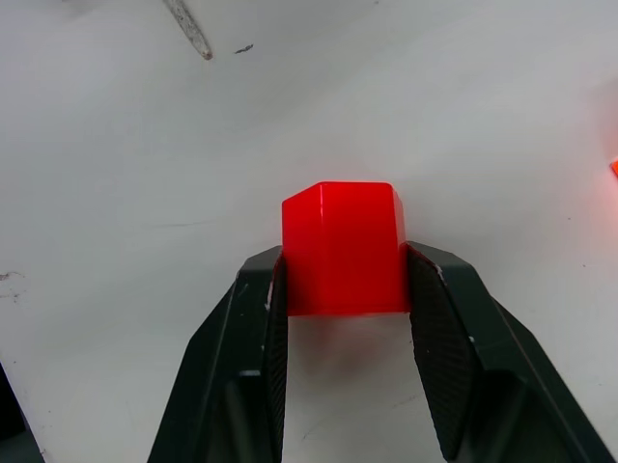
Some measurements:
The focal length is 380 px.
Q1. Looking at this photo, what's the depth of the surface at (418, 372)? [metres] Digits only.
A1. 0.092

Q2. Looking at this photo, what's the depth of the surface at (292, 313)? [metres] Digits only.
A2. 0.088

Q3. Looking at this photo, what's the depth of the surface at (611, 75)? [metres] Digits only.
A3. 0.123

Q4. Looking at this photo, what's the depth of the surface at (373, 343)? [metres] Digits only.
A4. 0.097

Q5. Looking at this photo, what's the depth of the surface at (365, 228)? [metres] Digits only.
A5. 0.087

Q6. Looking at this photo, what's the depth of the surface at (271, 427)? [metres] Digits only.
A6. 0.064

